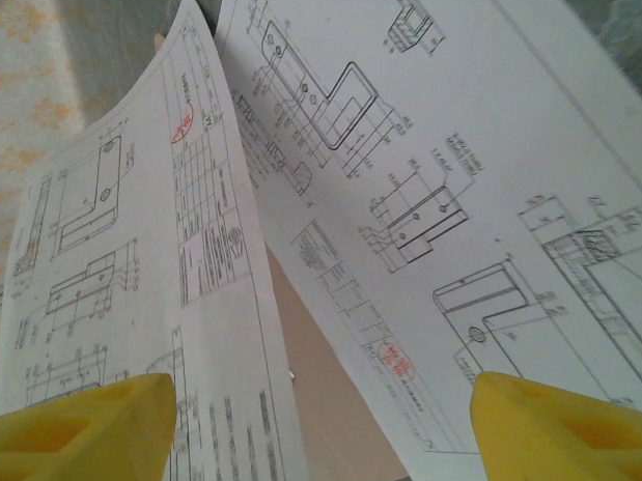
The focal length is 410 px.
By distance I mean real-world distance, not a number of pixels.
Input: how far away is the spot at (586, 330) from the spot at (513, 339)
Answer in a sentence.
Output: The estimated distance from the spot at (586, 330) to the spot at (513, 339) is 2.9 centimeters.
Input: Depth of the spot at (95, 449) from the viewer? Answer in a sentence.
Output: The distance from the camera to the spot at (95, 449) is 6.3 centimeters.
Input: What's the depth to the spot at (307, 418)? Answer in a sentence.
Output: The spot at (307, 418) sits 38.3 centimeters from the camera.
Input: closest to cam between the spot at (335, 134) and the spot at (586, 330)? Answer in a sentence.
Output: When the spot at (335, 134) and the spot at (586, 330) are compared by distance to the camera, the closer is the spot at (586, 330).
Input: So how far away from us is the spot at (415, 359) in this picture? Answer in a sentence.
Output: From the viewpoint of this photo, the spot at (415, 359) is 21.1 centimeters away.
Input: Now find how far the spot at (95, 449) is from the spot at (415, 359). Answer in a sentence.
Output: Between the spot at (415, 359) and the spot at (95, 449), the distance is 17.3 centimeters.
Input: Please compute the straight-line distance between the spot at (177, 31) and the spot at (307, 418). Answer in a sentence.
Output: From the spot at (177, 31) to the spot at (307, 418) it is 33.4 centimeters.
